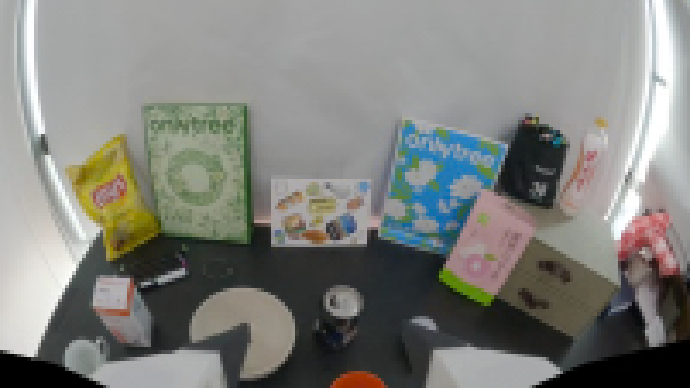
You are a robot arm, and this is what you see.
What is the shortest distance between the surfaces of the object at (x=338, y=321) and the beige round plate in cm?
3.4 centimeters
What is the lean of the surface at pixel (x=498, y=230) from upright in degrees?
16 degrees
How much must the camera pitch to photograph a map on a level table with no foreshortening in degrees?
57 degrees
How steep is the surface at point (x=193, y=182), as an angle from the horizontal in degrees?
84 degrees
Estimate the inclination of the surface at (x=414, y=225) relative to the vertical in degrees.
2 degrees
